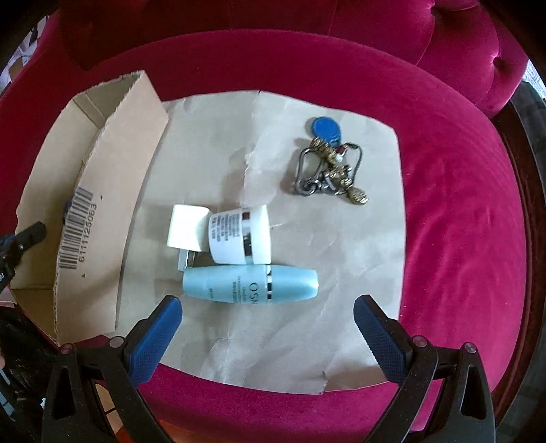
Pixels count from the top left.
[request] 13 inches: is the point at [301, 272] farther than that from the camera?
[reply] No
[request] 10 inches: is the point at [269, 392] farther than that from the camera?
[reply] No
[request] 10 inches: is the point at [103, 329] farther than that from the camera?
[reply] No
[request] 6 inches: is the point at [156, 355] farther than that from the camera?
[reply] No
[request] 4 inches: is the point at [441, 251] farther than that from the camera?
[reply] Yes
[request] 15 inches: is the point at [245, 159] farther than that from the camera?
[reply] No
